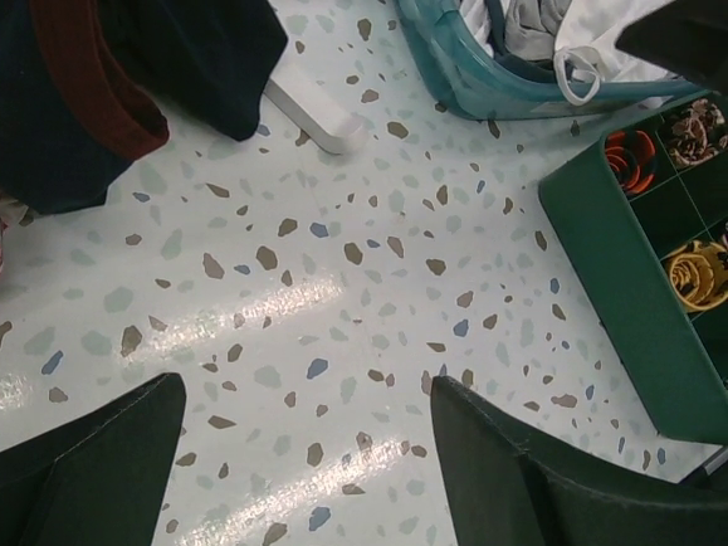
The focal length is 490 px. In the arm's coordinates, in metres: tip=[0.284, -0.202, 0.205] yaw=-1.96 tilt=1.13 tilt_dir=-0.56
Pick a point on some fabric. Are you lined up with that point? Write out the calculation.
Fabric: pixel (30, 101)
Spot straight below the gripper: (214, 414)
Error right in the picture: about -0.097 m
Error up in the picture: about 0.108 m
Picture right, in the arm's axes = (cos(yaw), sin(yaw)) = (cos(-1.96), sin(-1.96)) = (-0.379, -0.925)
Picture up, in the arm's axes = (-sin(yaw), cos(yaw)) = (0.925, -0.379)
Move = error right * picture right + error up * picture up = -0.097 * (-0.379, -0.925) + 0.108 * (0.925, -0.379) = (0.137, 0.049) m
Goal = tip + move = (0.284, -0.202) + (0.137, 0.049) = (0.421, -0.153) m
Length of the move = sqrt(0.137^2 + 0.049^2) = 0.145 m
Lined up (within 0.02 m)? 0.145 >= 0.02, so no
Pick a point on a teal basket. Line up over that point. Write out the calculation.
Teal basket: pixel (464, 78)
Spot straight below the gripper: (214, 414)
Error right in the picture: about 0.180 m
Error up in the picture: about 0.276 m
Picture right, in the arm's axes = (cos(yaw), sin(yaw)) = (cos(-1.96), sin(-1.96)) = (-0.379, -0.925)
Picture up, in the arm's axes = (-sin(yaw), cos(yaw)) = (0.925, -0.379)
Move = error right * picture right + error up * picture up = 0.180 * (-0.379, -0.925) + 0.276 * (0.925, -0.379) = (0.187, -0.271) m
Goal = tip + move = (0.284, -0.202) + (0.187, -0.271) = (0.471, -0.473) m
Length of the move = sqrt(0.187^2 + (-0.271)^2) = 0.329 m
Lined up already (within 0.02 m)? 0.329 >= 0.02, so no
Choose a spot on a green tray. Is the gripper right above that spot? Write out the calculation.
Green tray: pixel (617, 238)
Spot straight below the gripper: (214, 414)
Error right in the picture: about 0.326 m
Error up in the picture: about 0.153 m
Picture right, in the arm's axes = (cos(yaw), sin(yaw)) = (cos(-1.96), sin(-1.96)) = (-0.379, -0.925)
Picture up, in the arm's axes = (-sin(yaw), cos(yaw)) = (0.925, -0.379)
Move = error right * picture right + error up * picture up = 0.326 * (-0.379, -0.925) + 0.153 * (0.925, -0.379) = (0.018, -0.360) m
Goal = tip + move = (0.284, -0.202) + (0.018, -0.360) = (0.302, -0.562) m
Length of the move = sqrt(0.018^2 + (-0.360)^2) = 0.360 m
Lined up (within 0.02 m)? 0.360 >= 0.02, so no
